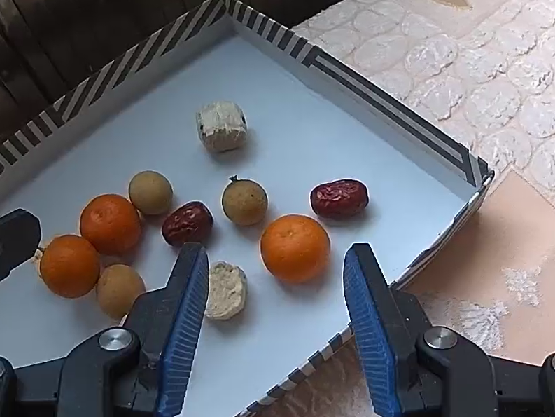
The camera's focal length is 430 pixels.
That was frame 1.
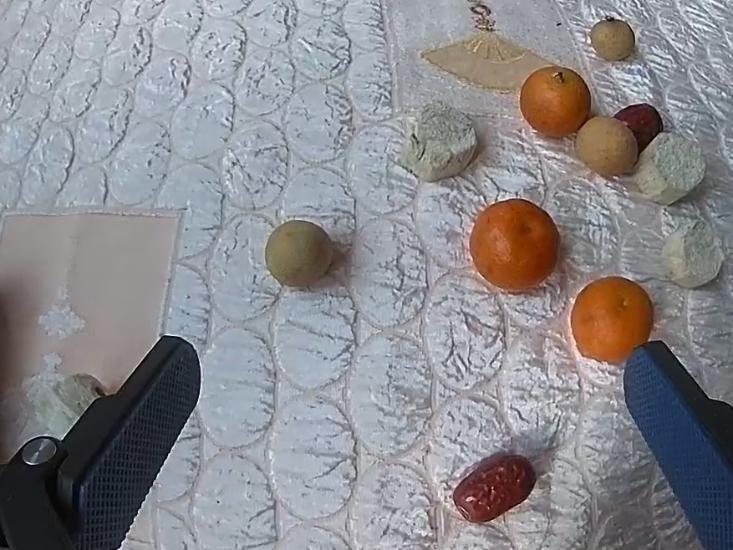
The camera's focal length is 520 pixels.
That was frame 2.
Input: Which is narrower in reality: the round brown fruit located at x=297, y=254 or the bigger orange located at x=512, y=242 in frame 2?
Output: the round brown fruit
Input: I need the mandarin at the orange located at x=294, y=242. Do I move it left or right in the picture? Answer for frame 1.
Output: right
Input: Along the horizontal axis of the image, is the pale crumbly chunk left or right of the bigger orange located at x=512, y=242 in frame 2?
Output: left
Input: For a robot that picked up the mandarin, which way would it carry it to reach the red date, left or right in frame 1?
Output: right
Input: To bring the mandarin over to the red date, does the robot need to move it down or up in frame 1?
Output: up
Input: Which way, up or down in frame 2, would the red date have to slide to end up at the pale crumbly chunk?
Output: up
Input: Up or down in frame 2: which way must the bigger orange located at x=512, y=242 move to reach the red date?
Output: down
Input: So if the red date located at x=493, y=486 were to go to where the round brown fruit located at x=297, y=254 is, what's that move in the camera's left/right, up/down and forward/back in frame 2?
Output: left by 6.6 cm, up by 7.4 cm, forward by 2.8 cm
